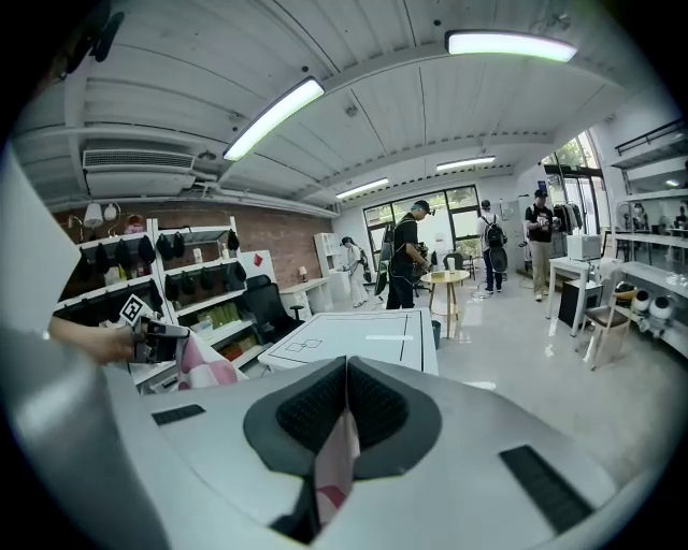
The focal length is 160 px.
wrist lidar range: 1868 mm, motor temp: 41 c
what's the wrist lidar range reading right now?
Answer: the wrist lidar is reading 1868 mm.
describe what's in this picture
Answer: a fisheye view from a gripper holding some pink and white material in a bright workshop-like room with shelves, tables and several people standing in the background.
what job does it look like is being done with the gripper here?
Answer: it looks like a piece of pink and white cloth is being handled, maybe to fold or spread it out.
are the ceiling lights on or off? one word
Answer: on
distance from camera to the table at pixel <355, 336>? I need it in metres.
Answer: 0.87 meters
